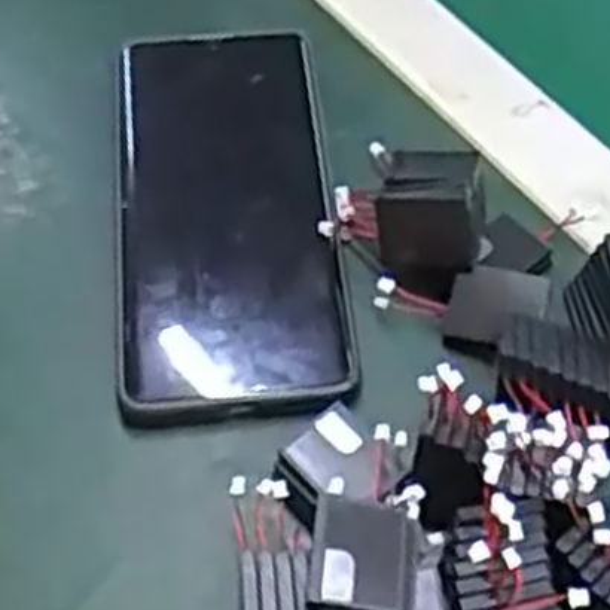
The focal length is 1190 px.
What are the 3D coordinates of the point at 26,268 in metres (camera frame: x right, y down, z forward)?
(-0.095, -0.013, 0.409)

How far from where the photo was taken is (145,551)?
35.5cm

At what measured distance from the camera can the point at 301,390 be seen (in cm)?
37.4

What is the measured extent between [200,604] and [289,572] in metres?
0.035

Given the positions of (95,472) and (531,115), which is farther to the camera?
(531,115)

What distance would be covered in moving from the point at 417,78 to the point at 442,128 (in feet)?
0.081

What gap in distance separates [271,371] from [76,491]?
0.227 ft

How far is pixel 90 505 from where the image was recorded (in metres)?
0.363

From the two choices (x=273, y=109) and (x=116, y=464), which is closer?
(x=116, y=464)

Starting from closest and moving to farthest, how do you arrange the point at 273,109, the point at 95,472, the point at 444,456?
the point at 444,456 < the point at 95,472 < the point at 273,109

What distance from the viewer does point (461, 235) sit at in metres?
0.384

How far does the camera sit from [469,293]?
389 millimetres

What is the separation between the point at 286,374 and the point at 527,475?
84mm

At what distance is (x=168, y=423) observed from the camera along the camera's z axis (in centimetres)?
37.3

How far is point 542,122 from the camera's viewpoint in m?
0.449

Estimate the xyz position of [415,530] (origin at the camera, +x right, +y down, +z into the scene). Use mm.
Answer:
(30, 61, 326)

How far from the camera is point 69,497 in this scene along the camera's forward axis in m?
0.364

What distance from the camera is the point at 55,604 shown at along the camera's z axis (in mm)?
345

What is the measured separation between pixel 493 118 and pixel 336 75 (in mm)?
63

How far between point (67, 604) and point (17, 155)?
6.68 inches

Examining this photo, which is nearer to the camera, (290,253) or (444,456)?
(444,456)

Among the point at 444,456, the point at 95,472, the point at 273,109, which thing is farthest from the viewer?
the point at 273,109

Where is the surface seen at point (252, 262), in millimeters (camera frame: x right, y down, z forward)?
(-18, -15, 403)
